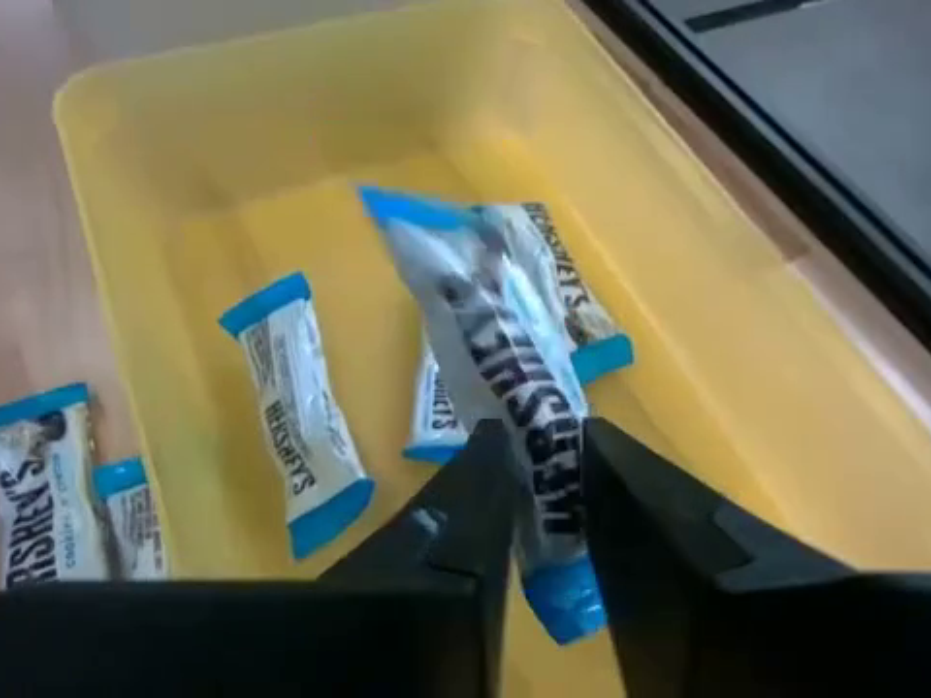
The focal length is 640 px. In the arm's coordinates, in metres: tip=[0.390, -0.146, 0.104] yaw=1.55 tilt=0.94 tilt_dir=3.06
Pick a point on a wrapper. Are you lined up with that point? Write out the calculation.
Wrapper: at (547, 456)
Where the gripper would land, going straight down: (558, 453)
Offset right in the image ≈ -0.002 m
Offset up in the image ≈ -0.001 m
Image right, in the arm's axes = (cos(yaw), sin(yaw)) = (cos(1.55), sin(1.55)) = (0.021, 1.000)
Image up, in the arm's axes = (-sin(yaw), cos(yaw)) = (-1.000, 0.021)
Move = offset right · image right + offset up · image up = -0.002 · (0.021, 1.000) + (-0.001) · (-1.000, 0.021) = (0.001, -0.002) m
New position = tip + move = (0.390, -0.146) + (0.001, -0.002) = (0.391, -0.148) m
Length of the move = √(0.001² + (-0.002)²) = 0.002 m
Lined up (within 0.02 m)? 0.002 < 0.02, so yes
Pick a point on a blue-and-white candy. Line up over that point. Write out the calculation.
Blue-and-white candy: at (485, 309)
Where the gripper would land, going straight down: (558, 453)
Offset right in the image ≈ -0.013 m
Offset up in the image ≈ 0.030 m
Image right, in the arm's axes = (cos(yaw), sin(yaw)) = (cos(1.55), sin(1.55)) = (0.021, 1.000)
Image up, in the arm's axes = (-sin(yaw), cos(yaw)) = (-1.000, 0.021)
Move = offset right · image right + offset up · image up = -0.013 · (0.021, 1.000) + 0.030 · (-1.000, 0.021) = (-0.030, -0.012) m
New position = tip + move = (0.390, -0.146) + (-0.030, -0.012) = (0.360, -0.158) m
Length of the move = √((-0.030)² + (-0.012)²) = 0.032 m
Lined up already (within 0.02 m)? 0.032 ≥ 0.02, so no
